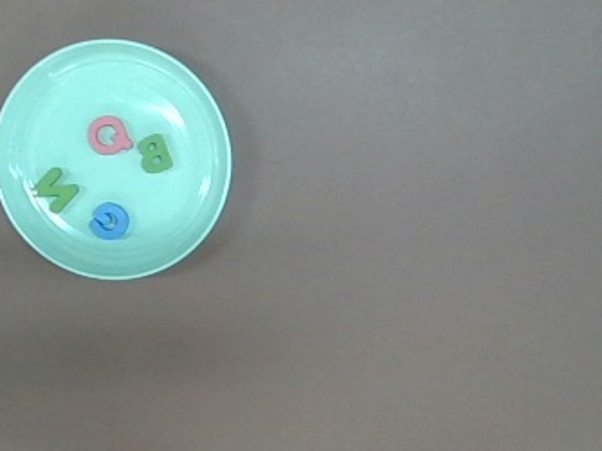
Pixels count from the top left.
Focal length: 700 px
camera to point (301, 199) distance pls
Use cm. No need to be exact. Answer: Its depth is about 61 centimetres.
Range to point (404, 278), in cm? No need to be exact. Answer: It's roughly 63 centimetres from the lens.
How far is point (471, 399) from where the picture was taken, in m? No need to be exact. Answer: I'd estimate 0.64 metres.
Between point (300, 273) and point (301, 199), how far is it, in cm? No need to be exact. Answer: That's roughly 7 centimetres.
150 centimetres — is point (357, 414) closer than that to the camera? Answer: Yes.
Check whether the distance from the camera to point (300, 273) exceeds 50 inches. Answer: No.
